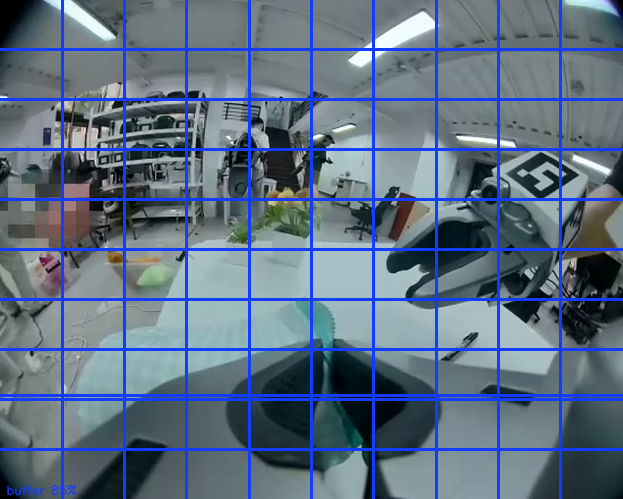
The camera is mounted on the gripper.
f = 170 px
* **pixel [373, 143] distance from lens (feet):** 12
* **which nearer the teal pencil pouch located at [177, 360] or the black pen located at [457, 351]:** teal pencil pouch
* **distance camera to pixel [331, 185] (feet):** 18
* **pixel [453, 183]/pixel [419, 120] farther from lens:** pixel [453, 183]
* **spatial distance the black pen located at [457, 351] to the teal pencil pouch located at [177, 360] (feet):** 1
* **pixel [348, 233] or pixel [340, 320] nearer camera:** pixel [340, 320]
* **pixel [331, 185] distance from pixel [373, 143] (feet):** 6
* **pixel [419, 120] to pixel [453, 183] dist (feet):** 6
